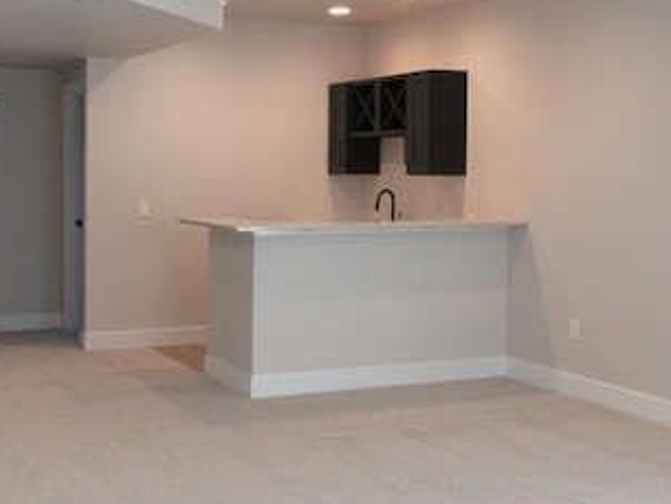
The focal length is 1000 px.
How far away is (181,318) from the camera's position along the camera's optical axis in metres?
7.72

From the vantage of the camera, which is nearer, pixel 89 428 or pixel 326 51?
pixel 89 428

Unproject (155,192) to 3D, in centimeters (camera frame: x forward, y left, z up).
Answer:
(755, 138, 45)

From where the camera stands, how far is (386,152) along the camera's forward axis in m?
7.99

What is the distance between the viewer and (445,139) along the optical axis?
703 centimetres

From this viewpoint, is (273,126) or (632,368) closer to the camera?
(632,368)

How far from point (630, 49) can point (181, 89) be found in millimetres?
3343

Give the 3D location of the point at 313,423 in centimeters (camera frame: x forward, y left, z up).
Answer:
(538, 12, -91)

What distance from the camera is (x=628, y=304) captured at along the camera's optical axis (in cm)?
587

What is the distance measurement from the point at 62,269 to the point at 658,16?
5.11m

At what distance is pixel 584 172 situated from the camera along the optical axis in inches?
241

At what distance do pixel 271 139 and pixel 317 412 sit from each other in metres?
2.96

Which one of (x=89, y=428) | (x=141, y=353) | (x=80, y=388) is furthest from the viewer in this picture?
(x=141, y=353)

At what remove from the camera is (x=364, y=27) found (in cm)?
817

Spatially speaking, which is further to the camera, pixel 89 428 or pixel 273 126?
pixel 273 126

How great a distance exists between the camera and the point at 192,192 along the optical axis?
25.2ft

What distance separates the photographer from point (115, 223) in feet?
24.4

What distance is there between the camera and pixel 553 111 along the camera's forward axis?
633 centimetres

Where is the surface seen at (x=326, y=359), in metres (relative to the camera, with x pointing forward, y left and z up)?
(6.19, 0.06, -0.66)

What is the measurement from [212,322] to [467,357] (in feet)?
5.54

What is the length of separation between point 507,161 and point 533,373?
138 centimetres

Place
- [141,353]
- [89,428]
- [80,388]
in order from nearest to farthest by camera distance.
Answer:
[89,428]
[80,388]
[141,353]

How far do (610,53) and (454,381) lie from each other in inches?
87.8
